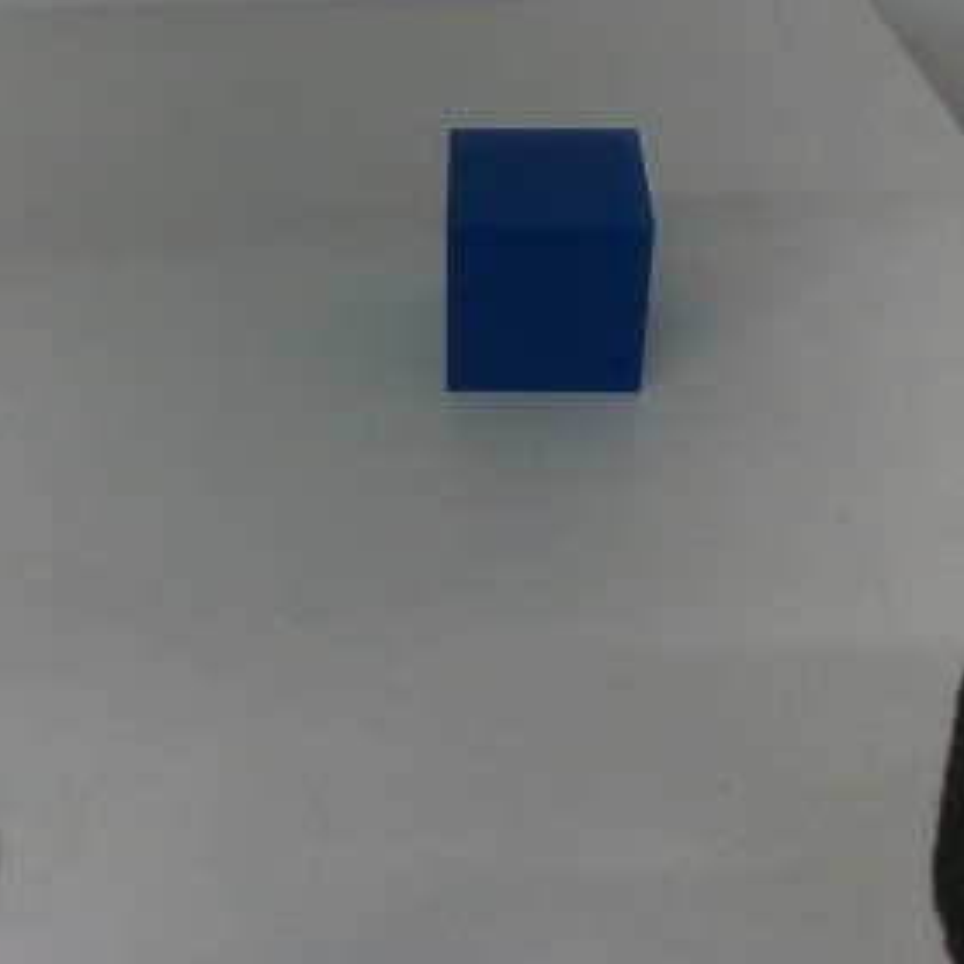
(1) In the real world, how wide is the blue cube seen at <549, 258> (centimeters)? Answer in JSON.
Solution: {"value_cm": 4.8}
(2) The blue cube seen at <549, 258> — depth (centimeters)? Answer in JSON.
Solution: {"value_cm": 36.8}
